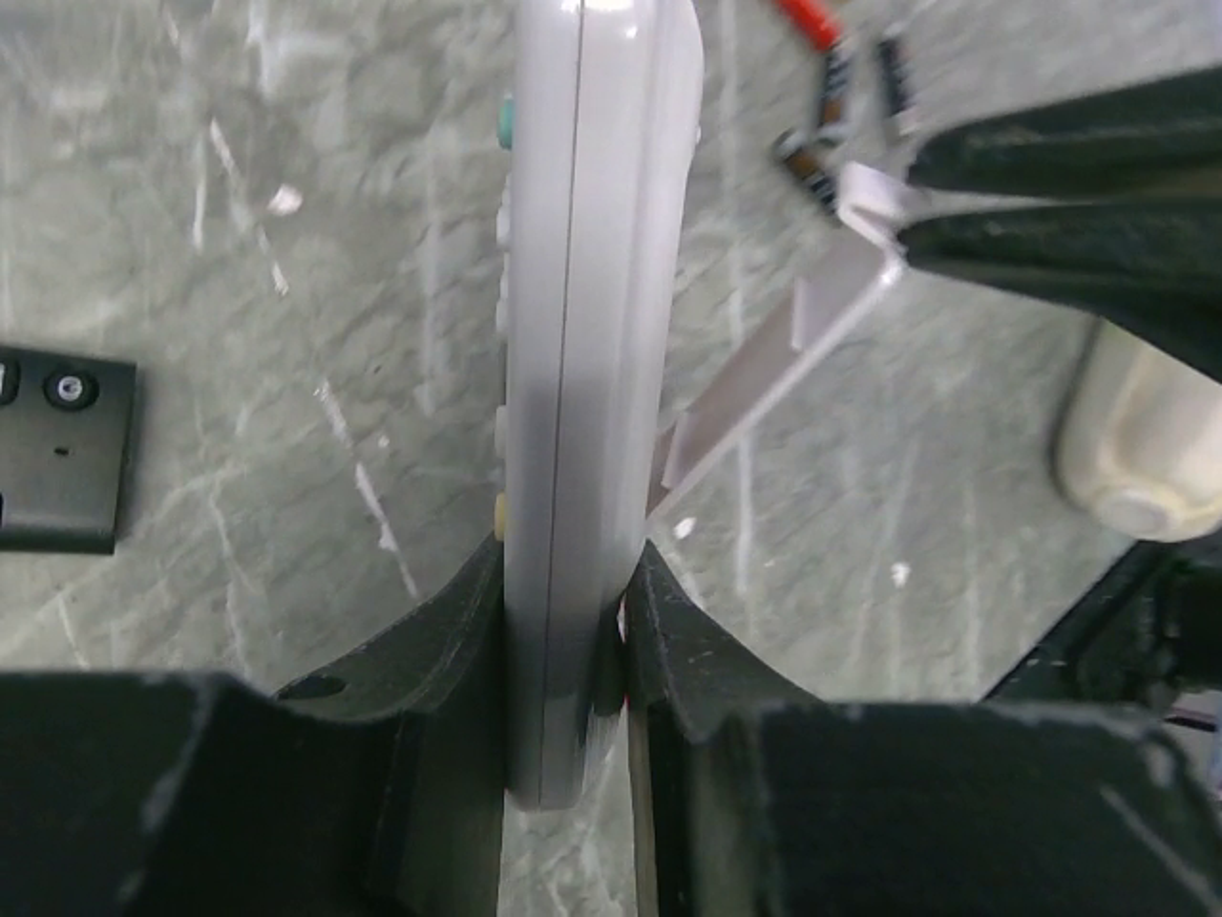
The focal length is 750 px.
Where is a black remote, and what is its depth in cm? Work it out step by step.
Pixel: (65, 405)
Endpoints: (63, 550), (68, 355)
Apparent size = √((68 − 63)² + (550 − 355)²) = 195 px
Real size ≈ 3.8 cm
Depth = focal length × real size / apparent size = 750 × 3.8 / 195 = 14.6 cm
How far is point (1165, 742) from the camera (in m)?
0.03
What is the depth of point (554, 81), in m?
0.07
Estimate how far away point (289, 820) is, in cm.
4.9
